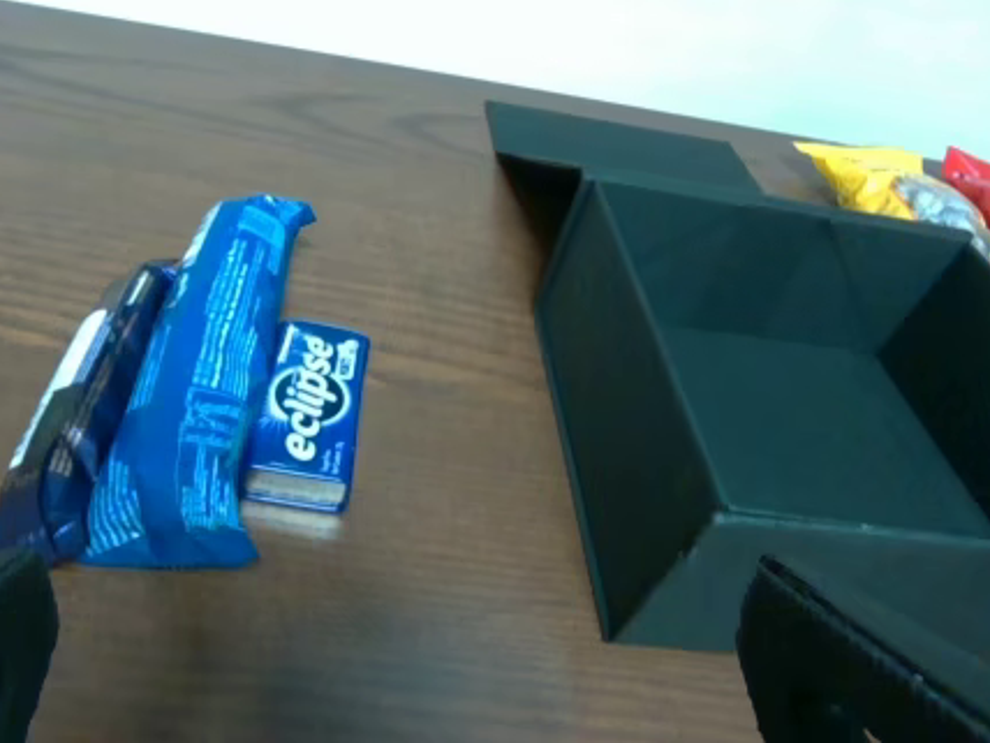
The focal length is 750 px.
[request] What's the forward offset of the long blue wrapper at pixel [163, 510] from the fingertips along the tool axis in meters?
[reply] Approx. 0.113 metres.
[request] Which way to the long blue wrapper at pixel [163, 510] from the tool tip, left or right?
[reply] Left, as far as I can tell.
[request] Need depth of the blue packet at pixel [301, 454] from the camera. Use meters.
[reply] That's 0.268 metres.
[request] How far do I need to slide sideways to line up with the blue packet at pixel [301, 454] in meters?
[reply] 0.031 metres to the left, approximately.
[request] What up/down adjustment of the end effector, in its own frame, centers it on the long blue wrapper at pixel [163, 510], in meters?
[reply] The gripper should go 0.082 metres down.
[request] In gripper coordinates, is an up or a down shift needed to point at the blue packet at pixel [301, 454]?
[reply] It's down in the gripper's frame.
